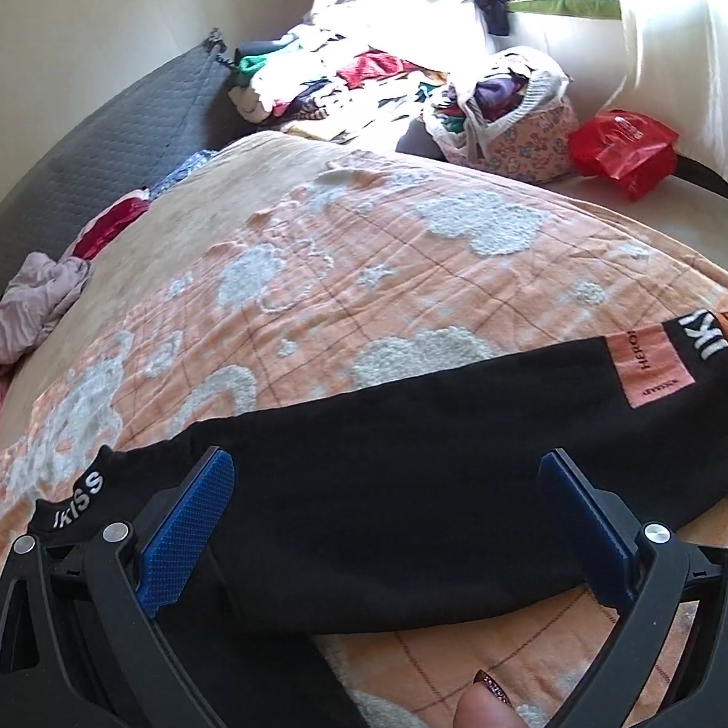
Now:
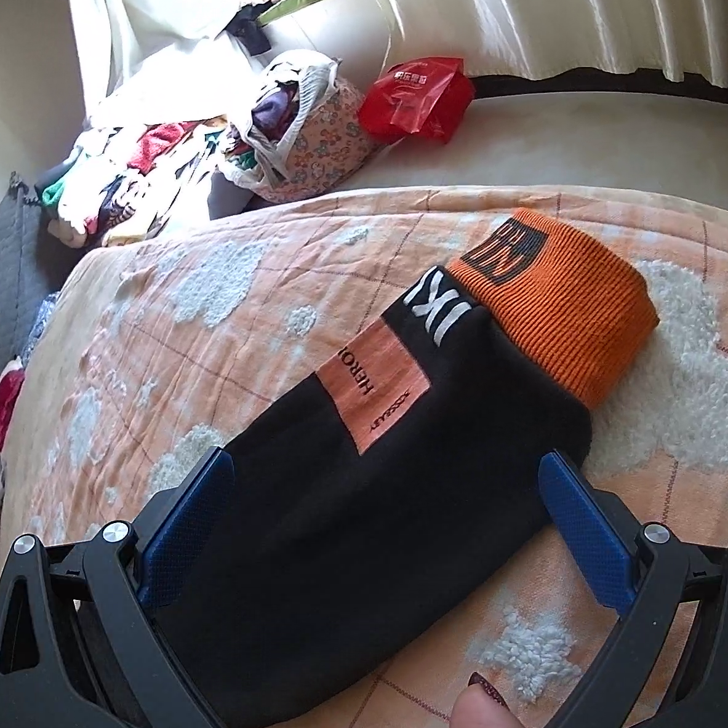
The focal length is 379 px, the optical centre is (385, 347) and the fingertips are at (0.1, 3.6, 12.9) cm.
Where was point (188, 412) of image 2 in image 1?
[443, 312]
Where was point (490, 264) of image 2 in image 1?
out of view
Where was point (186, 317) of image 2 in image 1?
[443, 233]
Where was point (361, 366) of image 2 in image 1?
[642, 349]
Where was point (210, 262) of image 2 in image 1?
[471, 200]
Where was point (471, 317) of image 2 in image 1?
out of view
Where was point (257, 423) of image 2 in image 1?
[542, 351]
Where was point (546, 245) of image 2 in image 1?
out of view
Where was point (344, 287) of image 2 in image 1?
[630, 287]
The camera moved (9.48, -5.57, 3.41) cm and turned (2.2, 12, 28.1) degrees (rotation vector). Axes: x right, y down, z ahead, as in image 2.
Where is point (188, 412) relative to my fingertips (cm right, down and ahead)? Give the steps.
In image 1: (443, 312)
Lens distortion: too large to triangulate
Estimated depth ~ 20.2 cm
Right of the camera ~ -11.8 cm
Down from the camera ~ 3.9 cm
Offset = (right, down, depth) - fingertips = (-11.8, 3.9, 20.2) - (0.1, 3.6, 12.9) = (-11.9, 0.3, 7.3) cm
Would closing now pinch that exact spot? no
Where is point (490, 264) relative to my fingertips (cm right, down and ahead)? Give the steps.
In image 1: out of view, so can't triangulate
Estimated depth ~ 15.0 cm
Right of the camera ~ 4.3 cm
Down from the camera ~ -3.5 cm
Offset = (right, down, depth) - fingertips = (4.3, -3.5, 15.0) - (0.1, 3.6, 12.9) = (4.2, -7.1, 2.1) cm
Would closing now pinch that exact spot? no
